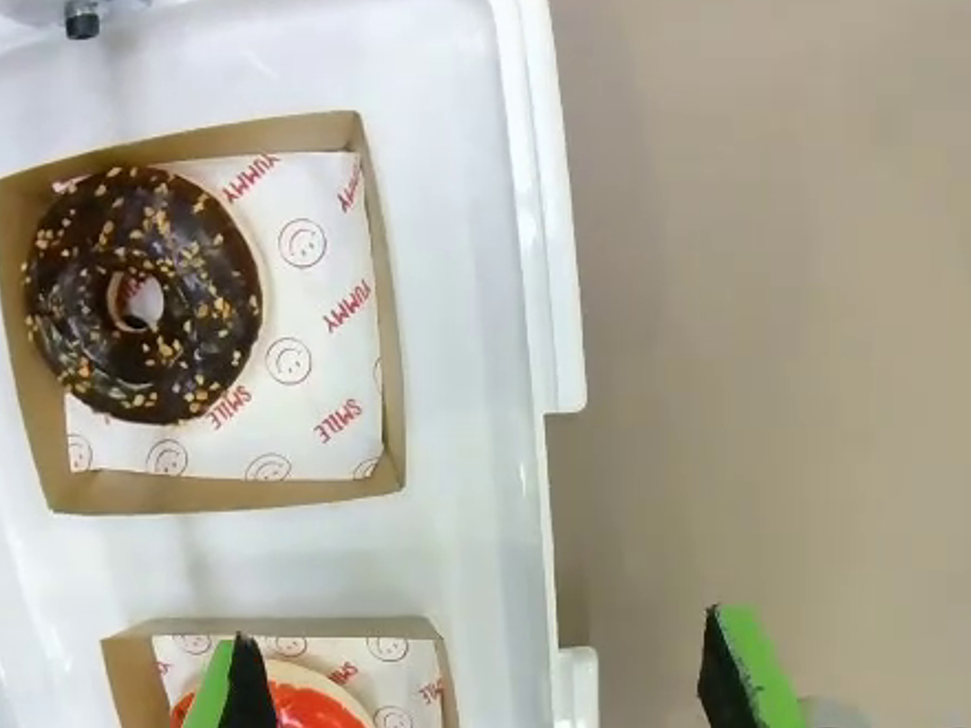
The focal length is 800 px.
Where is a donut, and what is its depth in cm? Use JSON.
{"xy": [140, 272], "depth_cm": 26.5}
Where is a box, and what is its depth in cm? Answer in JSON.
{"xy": [23, 195], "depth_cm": 26.3}
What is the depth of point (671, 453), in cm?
30.4
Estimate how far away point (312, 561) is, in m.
0.32
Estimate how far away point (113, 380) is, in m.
0.27
